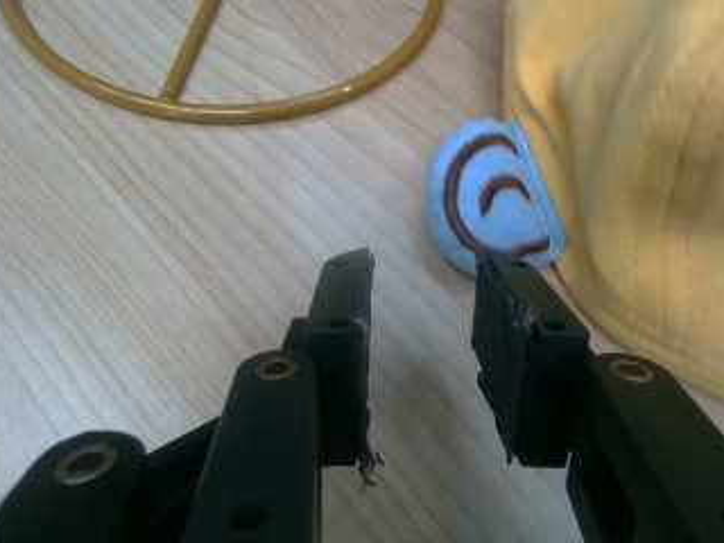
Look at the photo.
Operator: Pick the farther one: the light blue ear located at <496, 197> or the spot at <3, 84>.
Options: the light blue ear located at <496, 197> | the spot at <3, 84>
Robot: the spot at <3, 84>
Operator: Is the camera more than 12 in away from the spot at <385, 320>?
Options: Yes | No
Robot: No
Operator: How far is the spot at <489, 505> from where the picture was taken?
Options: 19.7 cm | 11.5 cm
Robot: 11.5 cm
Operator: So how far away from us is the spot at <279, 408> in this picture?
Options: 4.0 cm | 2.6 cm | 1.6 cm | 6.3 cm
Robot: 6.3 cm
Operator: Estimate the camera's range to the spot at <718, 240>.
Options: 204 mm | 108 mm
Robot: 108 mm
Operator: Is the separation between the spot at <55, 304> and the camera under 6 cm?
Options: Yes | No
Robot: No
